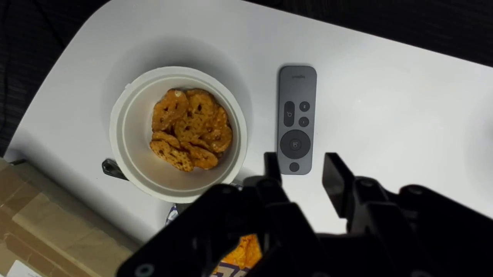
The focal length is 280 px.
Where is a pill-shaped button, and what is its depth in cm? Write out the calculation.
Pixel: (289, 114)
Edge pixels: (288, 126), (289, 101)
Span in pixels = sqrt((289 - 288)**2 + (126 - 101)**2) = 25 px
Real span ~ 3.2 cm
Distance = focal length * real span / span in pixels = 280 * 3.2 / 25 = 35.8 cm
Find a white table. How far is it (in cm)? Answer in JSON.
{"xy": [404, 115], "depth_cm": 36.3}
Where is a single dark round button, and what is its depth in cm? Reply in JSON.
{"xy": [294, 167], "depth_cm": 37.5}
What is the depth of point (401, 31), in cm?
105.5
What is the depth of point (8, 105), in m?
1.155
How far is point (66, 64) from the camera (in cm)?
36.3
